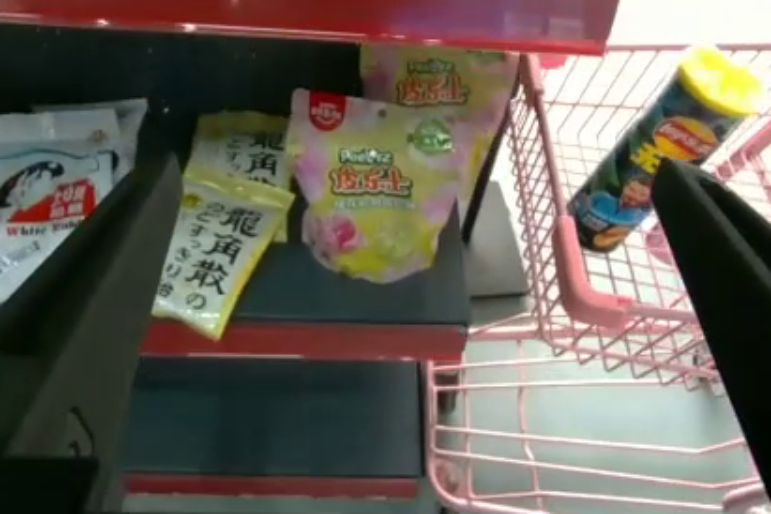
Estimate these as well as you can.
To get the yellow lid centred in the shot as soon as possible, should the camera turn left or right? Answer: right
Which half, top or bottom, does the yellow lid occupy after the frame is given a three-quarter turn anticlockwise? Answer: bottom
